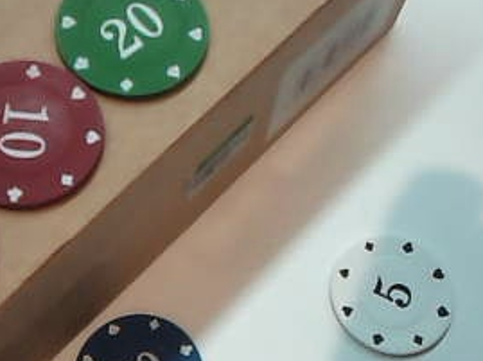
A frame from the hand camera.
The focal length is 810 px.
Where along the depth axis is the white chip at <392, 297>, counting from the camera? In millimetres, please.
254 mm
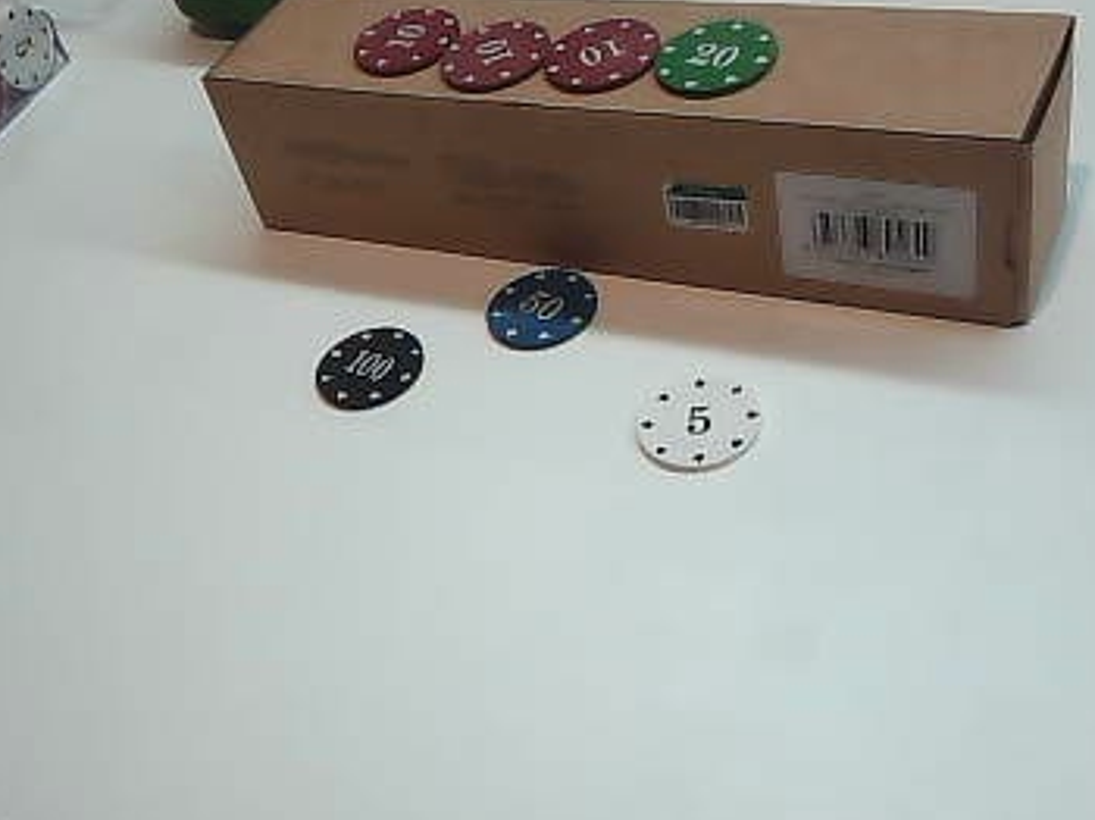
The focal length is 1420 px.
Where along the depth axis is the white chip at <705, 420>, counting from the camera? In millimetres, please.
435 mm
